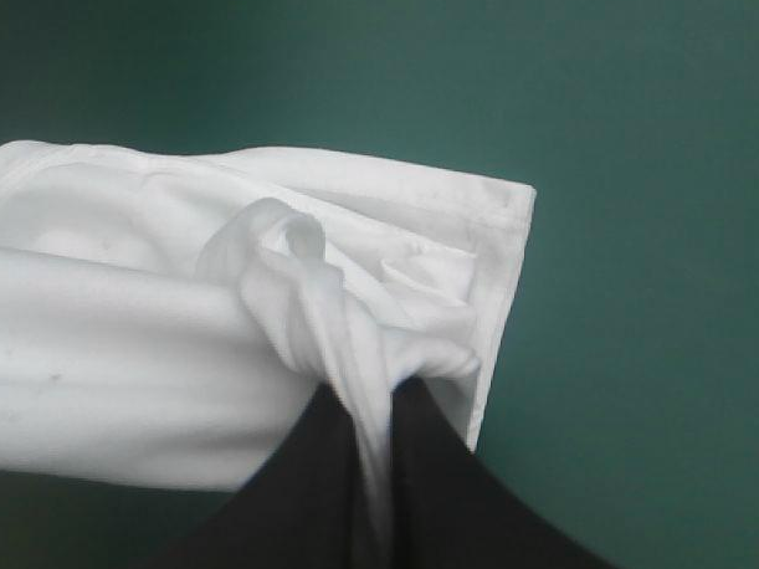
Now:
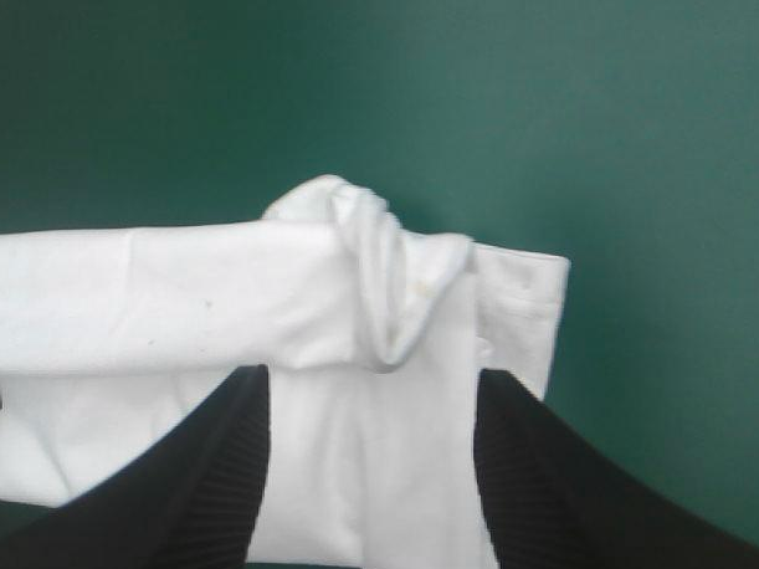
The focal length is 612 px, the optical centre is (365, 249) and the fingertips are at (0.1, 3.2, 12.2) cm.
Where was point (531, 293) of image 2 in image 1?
[508, 211]
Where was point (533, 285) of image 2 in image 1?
[510, 204]
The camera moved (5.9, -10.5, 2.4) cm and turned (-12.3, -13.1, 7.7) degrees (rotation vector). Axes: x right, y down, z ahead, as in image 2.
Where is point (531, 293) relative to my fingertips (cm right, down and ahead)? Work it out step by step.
Same point in image 1: (508, 211)
Lens distortion: small
With the camera's turn undone = (508, 211) rotated by (12.3, 13.1, -7.7) degrees = (660, 34)
Shift in y = 34 − 293 = -259 px
Pixels from centre = 34 − 249 = -215 px
Depth = (focal length × move down − pixels from centre × move ahead) ÷ shift = (612 × (-10.5) − (-215) × 2.4) ÷ (-259) = (-6426 − (-516)) ÷ (-259) = -5910 ÷ (-259) = 22.8 cm
Right of the camera = (x − centre x) × depth ÷ focal length = (531 − 365) × 22.8 ÷ 612 = 6.2 cm
Down from the camera = (y − centre y) × depth ÷ focal length = (293 − 249) × 22.8 ÷ 612 = 1.6 cm
From the fingertips = (right, down, depth) − fingertips = (6.2, 1.6, 22.8) − (0.1, 3.2, 12.2) = (6.1, -1.6, 10.6) cm
Would the fingertips close on that exact spot? no
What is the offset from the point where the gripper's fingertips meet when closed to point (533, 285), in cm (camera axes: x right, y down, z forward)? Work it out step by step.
Same point in image 1: (510, 204)
Lens distortion: small
With the camera's turn undone = (510, 204) rotated by (12.3, 13.1, -7.7) degrees = (662, 25)
Shift in y = 25 − 285 = -260 px
Pixels from centre = 25 − 249 = -224 px
Depth = (focal length × move down − pixels from centre × move ahead) ÷ shift = (612 × (-10.5) − (-224) × 2.4) ÷ (-260) = (-6426 − (-537.6)) ÷ (-260) = -5888.4 ÷ (-260) = 22.6 cm
Right of the camera = (x − centre x) × depth ÷ focal length = (533 − 365) × 22.6 ÷ 612 = 6.2 cm
Down from the camera = (y − centre y) × depth ÷ focal length = (285 − 249) × 22.6 ÷ 612 = 1.3 cm
From the fingertips = (right, down, depth) − fingertips = (6.2, 1.3, 22.6) − (0.1, 3.2, 12.2) = (6.1, -1.9, 10.4) cm
Would the fingertips close on that exact spot? no
